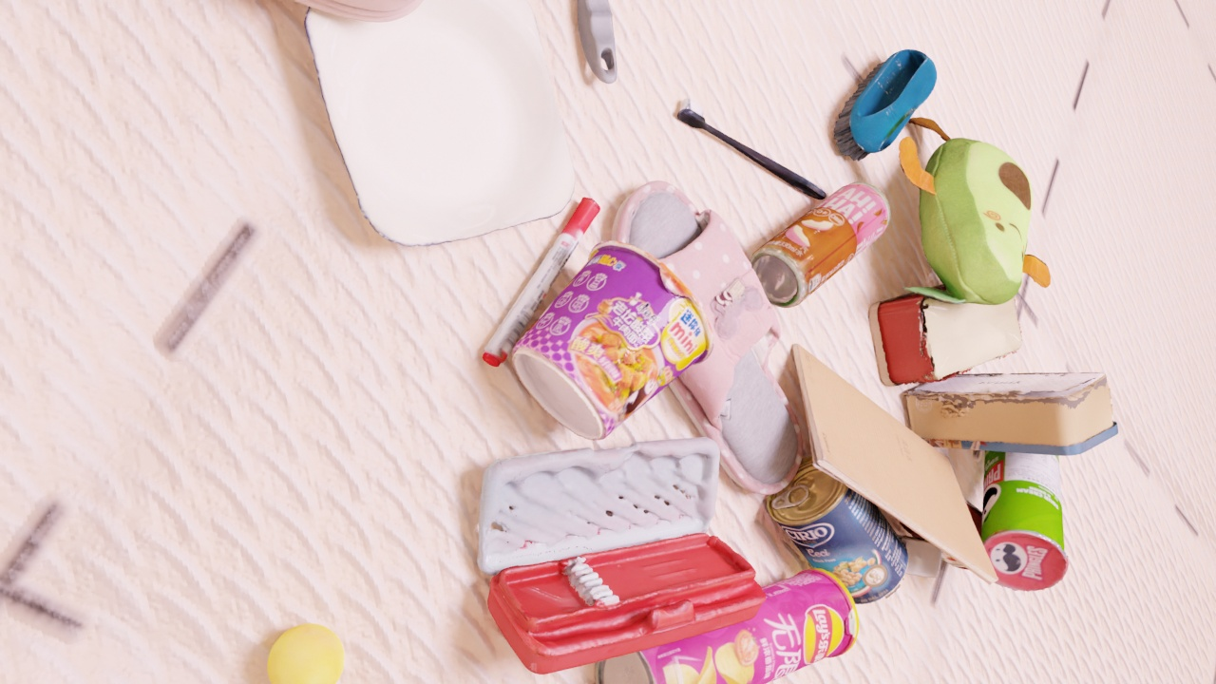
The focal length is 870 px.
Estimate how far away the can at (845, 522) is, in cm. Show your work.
Opposite edges: (780, 490), (900, 582)
Real size parallel to the image plane ≈ 12.7 cm
Size in pixels = √((900 - 780)² + (582 - 490)²) = 151 px
Distance = focal length · real size / size in pixels = 870 · 12.7 / 151 = 73.2 cm
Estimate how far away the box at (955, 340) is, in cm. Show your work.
Opposite edges: (873, 345), (1019, 321)
Real size parallel to the image plane ≈ 14.5 cm
Size in pixels = √((1019 - 873)² + (345 - 321)²) = 148 px
Distance = focal length · real size / size in pixels = 870 · 14.5 / 148 = 85.2 cm
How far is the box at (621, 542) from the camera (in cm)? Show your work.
Opposite edges: (496, 625), (745, 560)
Real size parallel to the image plane ≈ 17.4 cm
Size in pixels = √((745 - 496)² + (625 - 560)²) = 257 px
Distance = focal length · real size / size in pixels = 870 · 17.4 / 257 = 58.9 cm
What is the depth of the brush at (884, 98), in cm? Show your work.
Opposite edges: (923, 53), (842, 155)
Real size parallel to the image plane ≈ 12.4 cm
Size in pixels = √((923 - 842)² + (155 - 53)²) = 130 px
Distance = focal length · real size / size in pixels = 870 · 12.4 / 130 = 83.0 cm
